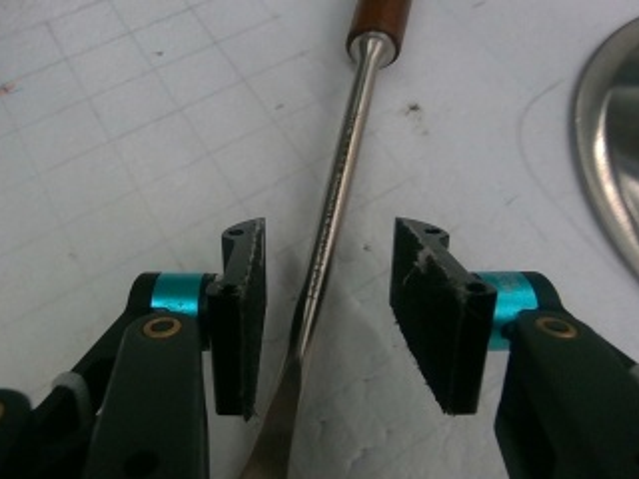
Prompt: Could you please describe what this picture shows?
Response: The picture shows two dark gripper fingers with teal parts on either side of a metal tool with a brown handle, lying on a white surface with faint grid lines, with part of a shiny metal object at the right edge.

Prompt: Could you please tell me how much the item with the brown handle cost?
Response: I'm sorry, but the price can't be told from a photo.

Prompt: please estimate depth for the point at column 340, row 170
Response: 0.127 metres or so.

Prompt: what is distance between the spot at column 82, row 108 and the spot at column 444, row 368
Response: Roughly 0.132 metres.

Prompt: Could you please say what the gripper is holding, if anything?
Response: It doesn't appear to be holding anything.

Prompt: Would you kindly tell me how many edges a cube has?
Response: A cube has twelve edges.

